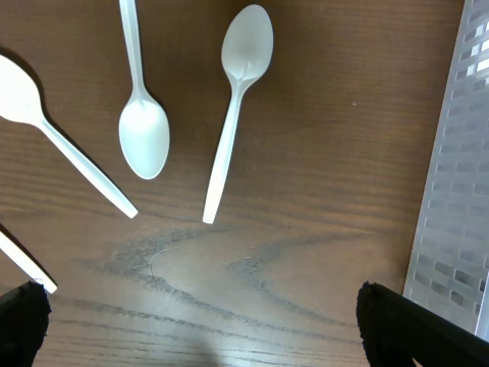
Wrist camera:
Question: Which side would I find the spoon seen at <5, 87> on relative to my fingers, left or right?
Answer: Horizontally, the spoon seen at <5, 87> is offset from the gripper to the left.

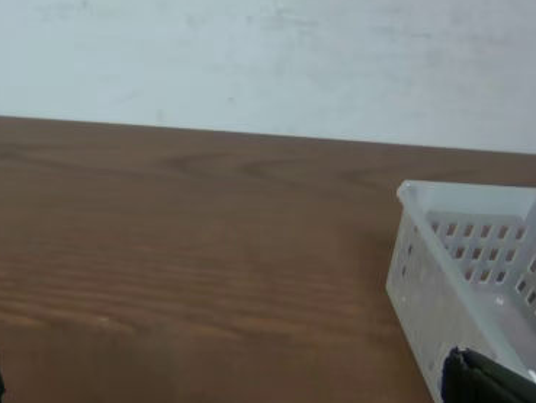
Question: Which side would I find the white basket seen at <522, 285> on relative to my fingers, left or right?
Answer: Horizontally, the white basket seen at <522, 285> is offset from the gripper to the right.

